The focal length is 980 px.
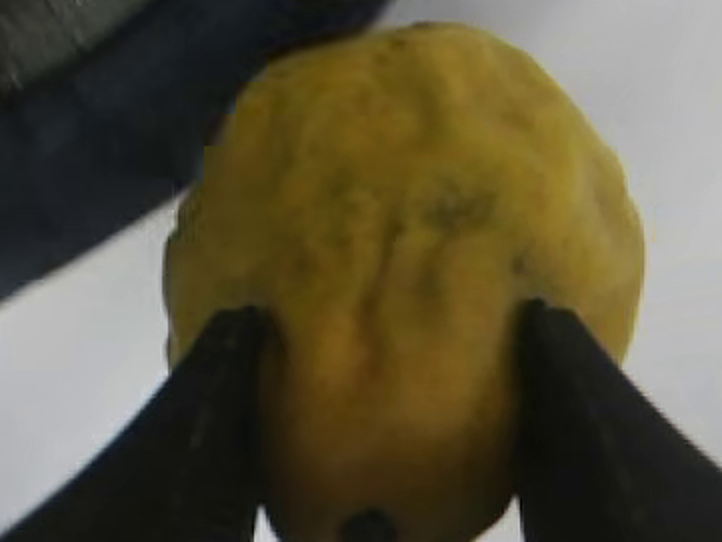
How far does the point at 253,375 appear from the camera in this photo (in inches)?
4.30

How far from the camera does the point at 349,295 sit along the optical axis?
11.3 cm

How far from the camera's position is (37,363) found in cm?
31.5

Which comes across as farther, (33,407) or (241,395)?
(33,407)

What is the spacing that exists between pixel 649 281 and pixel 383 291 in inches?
9.83

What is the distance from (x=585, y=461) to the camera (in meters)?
0.090

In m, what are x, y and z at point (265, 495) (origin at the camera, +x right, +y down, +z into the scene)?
(-0.011, 0.025, 0.114)

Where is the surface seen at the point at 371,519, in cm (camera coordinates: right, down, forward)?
(0.1, 2.6, 10.9)

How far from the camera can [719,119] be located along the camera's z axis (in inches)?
13.39

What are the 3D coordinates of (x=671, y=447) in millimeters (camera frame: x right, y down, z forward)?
(27, 15, 88)

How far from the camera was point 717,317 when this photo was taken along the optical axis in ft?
1.143

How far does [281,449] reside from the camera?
0.362 ft

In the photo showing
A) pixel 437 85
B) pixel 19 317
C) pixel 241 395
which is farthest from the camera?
pixel 19 317

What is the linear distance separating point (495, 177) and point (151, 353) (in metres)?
0.216

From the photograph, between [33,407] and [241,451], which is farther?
[33,407]

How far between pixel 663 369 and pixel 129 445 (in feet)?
0.944

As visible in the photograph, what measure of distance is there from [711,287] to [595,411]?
0.899 feet

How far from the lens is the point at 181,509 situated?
0.265 feet

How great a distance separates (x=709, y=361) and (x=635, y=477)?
0.286 m

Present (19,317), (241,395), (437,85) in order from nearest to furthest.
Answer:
(241,395)
(437,85)
(19,317)

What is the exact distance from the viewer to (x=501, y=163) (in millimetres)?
127

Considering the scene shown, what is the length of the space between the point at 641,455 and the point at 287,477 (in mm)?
41

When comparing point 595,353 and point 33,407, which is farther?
point 33,407
